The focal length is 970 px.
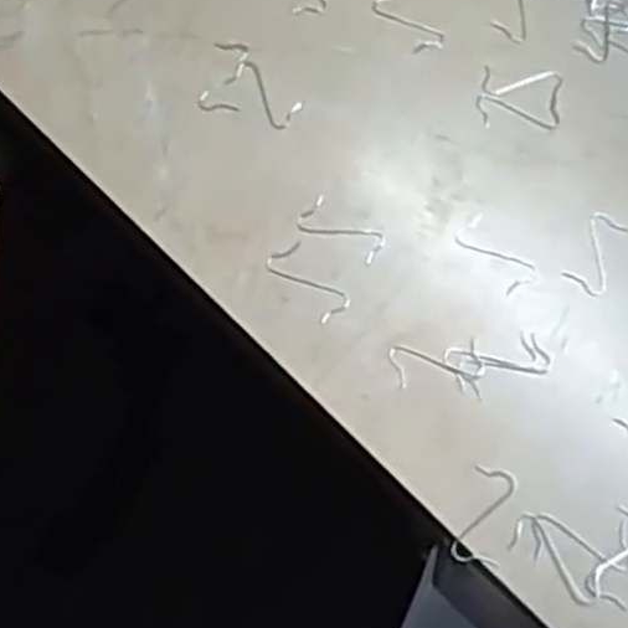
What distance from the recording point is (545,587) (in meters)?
0.345

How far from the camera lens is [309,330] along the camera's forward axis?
37.4 centimetres

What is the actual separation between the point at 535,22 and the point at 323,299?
16.5 cm

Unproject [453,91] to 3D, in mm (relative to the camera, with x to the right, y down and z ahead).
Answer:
(61, -97, 414)

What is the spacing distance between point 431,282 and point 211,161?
10.3cm

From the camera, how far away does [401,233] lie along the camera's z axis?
1.277 feet

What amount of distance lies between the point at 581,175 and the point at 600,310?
61mm

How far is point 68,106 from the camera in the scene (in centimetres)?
40.8

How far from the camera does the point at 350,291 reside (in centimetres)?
38.1

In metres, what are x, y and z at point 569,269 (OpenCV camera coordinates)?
(0.102, -0.018, 0.386)

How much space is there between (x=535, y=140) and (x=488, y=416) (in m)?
0.122

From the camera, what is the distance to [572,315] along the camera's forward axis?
1.246 ft

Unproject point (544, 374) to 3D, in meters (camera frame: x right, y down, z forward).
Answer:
(0.088, 0.022, 0.372)

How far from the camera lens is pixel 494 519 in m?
0.353

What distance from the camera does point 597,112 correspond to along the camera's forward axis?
413 mm

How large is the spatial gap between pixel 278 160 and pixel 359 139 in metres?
0.036

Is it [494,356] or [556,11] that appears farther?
[556,11]

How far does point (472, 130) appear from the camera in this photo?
0.408 m

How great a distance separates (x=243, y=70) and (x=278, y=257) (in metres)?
0.089
